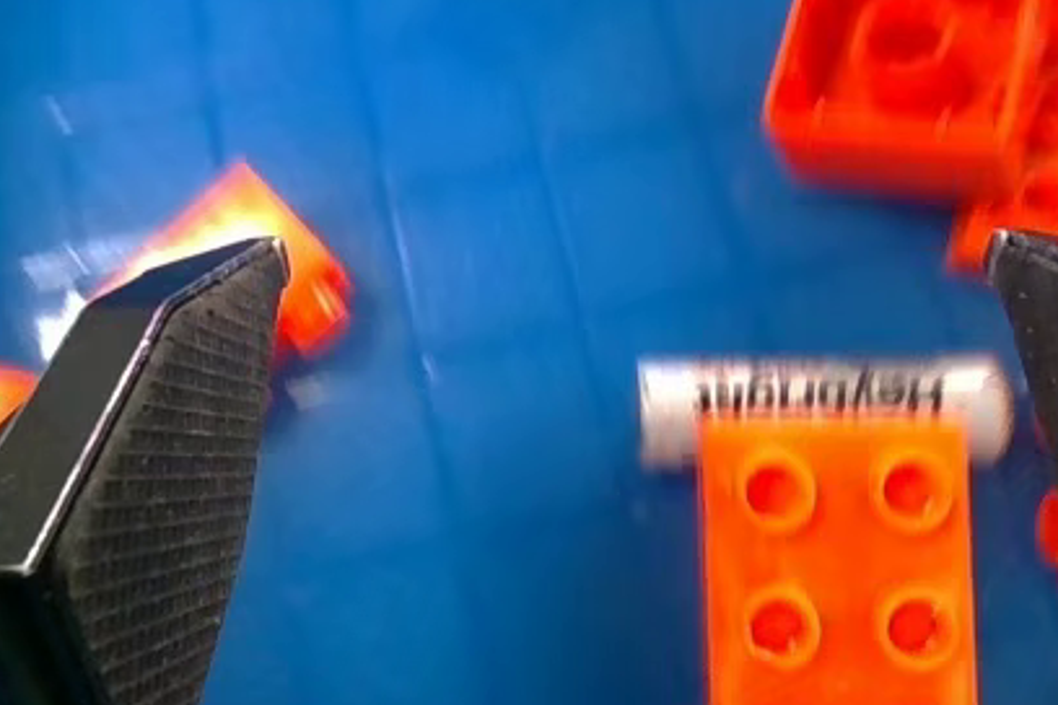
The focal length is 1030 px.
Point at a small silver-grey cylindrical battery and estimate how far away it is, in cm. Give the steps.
Pixel: (683, 387)
Edges: (642, 413), (1012, 410)
Apparent size = √((1012 - 642)² + (413 - 410)²) = 370 px
Actual size ≈ 4.8 cm
Depth = focal length × actual size / apparent size = 1030 × 4.8 / 370 = 13.4 cm
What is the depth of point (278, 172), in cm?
16.3
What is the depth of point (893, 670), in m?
0.110
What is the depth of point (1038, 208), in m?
0.138
